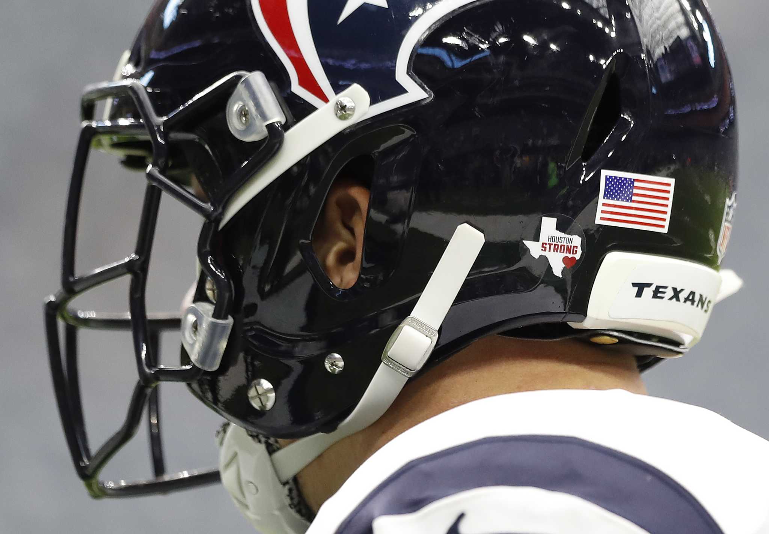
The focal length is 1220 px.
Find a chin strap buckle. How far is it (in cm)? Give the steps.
Pixel: (410, 346)
Edges: (394, 369), (425, 324)
Apparent size = √((425 - 394)² + (369 - 324)²) = 55 px
Physical size ≈ 2.8 cm
Depth = focal length × physical size / apparent size = 1220 × 2.8 / 55 = 62.1 cm
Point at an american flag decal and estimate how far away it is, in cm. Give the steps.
Pixel: (635, 201)
Edges: (598, 197), (672, 206)
Apparent size = √((672 - 598)² + (206 - 197)²) = 75 px
Physical size ≈ 3.8 cm
Depth = focal length × physical size / apparent size = 1220 × 3.8 / 75 = 61.8 cm
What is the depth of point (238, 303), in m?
0.660
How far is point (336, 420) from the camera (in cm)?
63.9
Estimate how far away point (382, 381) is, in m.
0.621
